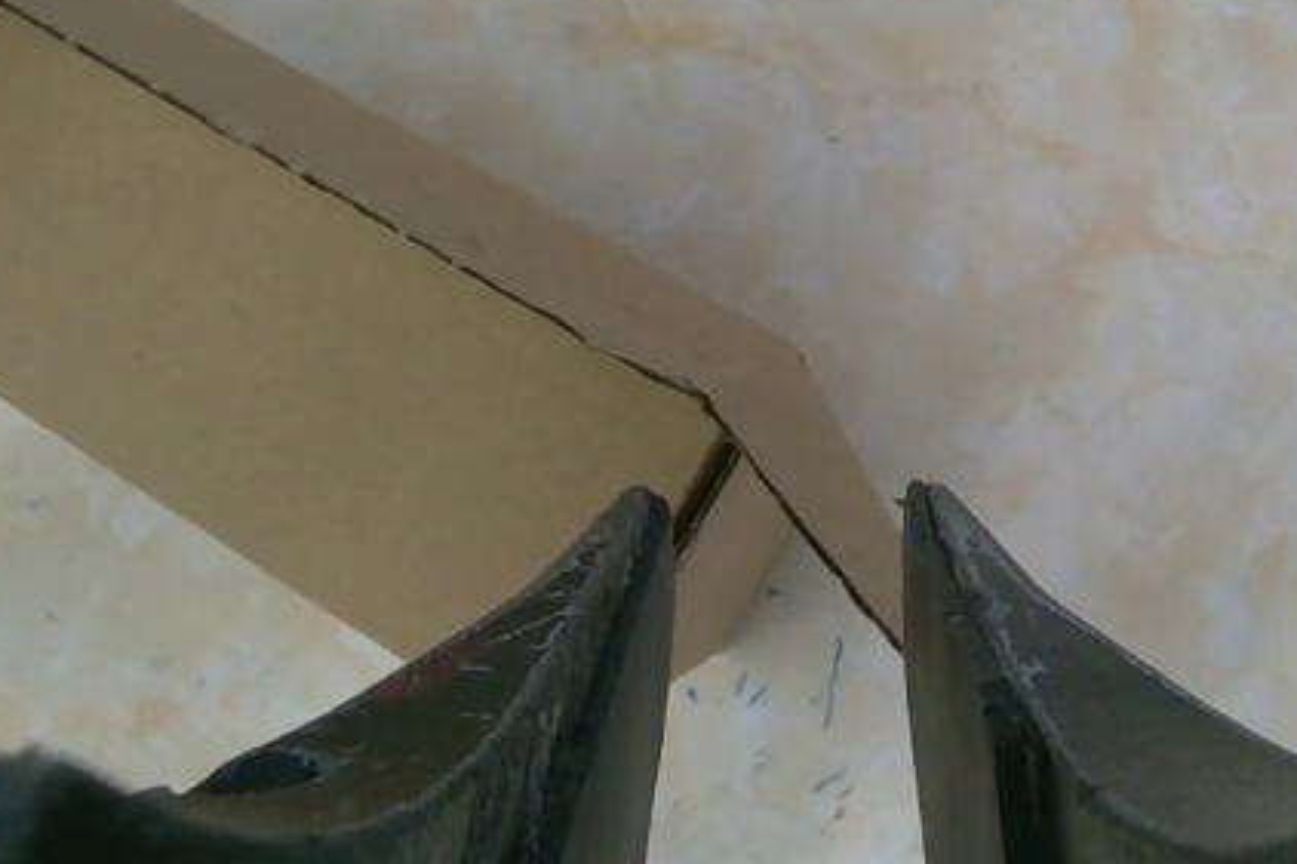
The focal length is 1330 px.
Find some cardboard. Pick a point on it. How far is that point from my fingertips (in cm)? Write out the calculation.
Where the fingertips would meet: pixel (786, 516), depth ≈ 14.9 cm
Cardboard: pixel (345, 352), depth ≈ 19.2 cm
Forward = object depth - fingertip depth = 19.2 - 14.9 = 4.3 cm
Right of the fingertips ≈ -6.5 cm
Down from the fingertips ≈ -1.8 cm
Total distance = √(forward² + right² + down²) = √(4.3² + (-6.5)² + (-1.8)²) = 8.0 cm
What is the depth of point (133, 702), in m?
0.367
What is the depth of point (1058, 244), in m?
0.395
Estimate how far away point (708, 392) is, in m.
0.173
